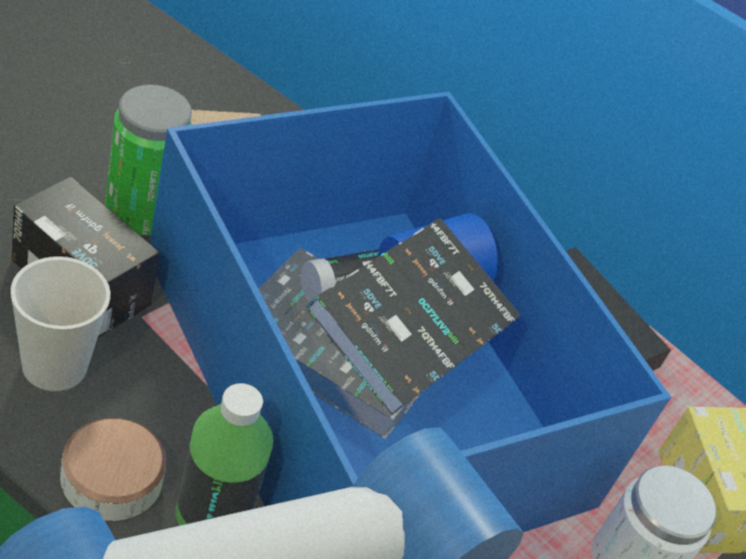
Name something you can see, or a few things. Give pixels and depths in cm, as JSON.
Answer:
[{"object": "can", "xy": [113, 468], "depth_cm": 102.7}, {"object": "jar", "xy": [141, 152], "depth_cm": 117.5}]

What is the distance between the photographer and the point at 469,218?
1199mm

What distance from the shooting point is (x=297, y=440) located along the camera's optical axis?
98.6 cm

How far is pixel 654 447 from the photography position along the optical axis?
1228 mm

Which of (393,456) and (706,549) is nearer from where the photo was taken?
(393,456)

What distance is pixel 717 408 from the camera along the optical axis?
3.871 ft

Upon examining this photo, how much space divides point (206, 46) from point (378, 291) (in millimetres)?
543

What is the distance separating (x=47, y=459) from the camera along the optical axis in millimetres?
1059

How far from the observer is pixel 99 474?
1020mm

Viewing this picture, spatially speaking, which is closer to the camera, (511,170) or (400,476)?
(400,476)

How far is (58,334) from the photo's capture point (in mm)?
1036

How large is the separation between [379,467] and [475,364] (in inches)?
20.88

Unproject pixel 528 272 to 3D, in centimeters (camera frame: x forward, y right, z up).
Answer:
(118.4, 14.7, 0.7)

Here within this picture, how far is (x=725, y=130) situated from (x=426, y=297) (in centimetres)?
58.6

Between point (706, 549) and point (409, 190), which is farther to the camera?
point (409, 190)

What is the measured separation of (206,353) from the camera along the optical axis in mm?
1138

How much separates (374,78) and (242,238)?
1.981 ft

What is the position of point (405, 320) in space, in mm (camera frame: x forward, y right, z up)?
(1083, 28, -36)
